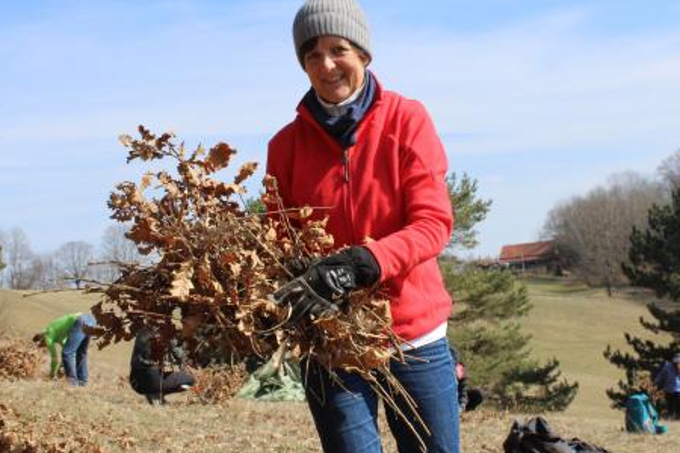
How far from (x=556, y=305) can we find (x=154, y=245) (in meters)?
75.8

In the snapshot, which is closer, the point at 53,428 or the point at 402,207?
the point at 402,207

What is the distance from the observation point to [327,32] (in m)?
3.15

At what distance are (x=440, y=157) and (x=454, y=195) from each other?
31197 mm

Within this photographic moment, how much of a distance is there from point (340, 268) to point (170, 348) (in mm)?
624

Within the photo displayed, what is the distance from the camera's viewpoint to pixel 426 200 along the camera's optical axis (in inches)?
122

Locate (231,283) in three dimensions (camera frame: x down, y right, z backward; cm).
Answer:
(17, -33, -292)

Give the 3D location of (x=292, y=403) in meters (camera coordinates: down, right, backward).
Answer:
(2.57, -0.69, -13.92)

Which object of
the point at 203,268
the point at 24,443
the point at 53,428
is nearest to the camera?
the point at 203,268

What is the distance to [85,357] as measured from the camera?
1429 cm

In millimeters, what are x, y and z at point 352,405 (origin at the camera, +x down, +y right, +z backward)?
(577, 41, -3097)

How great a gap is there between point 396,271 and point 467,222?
103 ft

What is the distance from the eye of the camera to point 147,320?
116 inches

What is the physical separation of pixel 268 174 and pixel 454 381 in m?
0.95

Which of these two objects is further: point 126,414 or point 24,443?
point 126,414

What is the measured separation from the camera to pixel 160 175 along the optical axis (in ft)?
10.3

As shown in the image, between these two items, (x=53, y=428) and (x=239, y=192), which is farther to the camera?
(x=53, y=428)

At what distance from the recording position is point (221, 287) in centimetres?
284

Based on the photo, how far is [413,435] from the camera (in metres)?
3.21

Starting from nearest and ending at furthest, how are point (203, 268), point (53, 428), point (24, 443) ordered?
1. point (203, 268)
2. point (24, 443)
3. point (53, 428)

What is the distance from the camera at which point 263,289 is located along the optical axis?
2.91 meters

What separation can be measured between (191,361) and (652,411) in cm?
1244

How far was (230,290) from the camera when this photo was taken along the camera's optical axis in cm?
289
